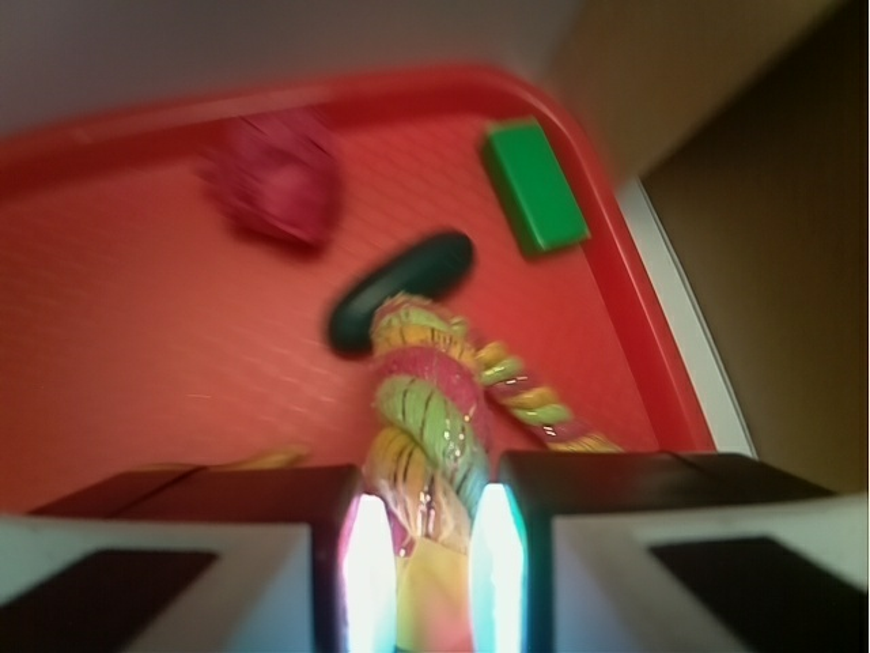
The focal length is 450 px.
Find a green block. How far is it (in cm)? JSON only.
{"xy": [545, 216], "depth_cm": 19.7}
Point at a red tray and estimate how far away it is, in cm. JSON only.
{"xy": [161, 329], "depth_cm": 16.5}
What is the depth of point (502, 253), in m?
0.204
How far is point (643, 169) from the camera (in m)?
0.194
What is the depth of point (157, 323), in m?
0.165
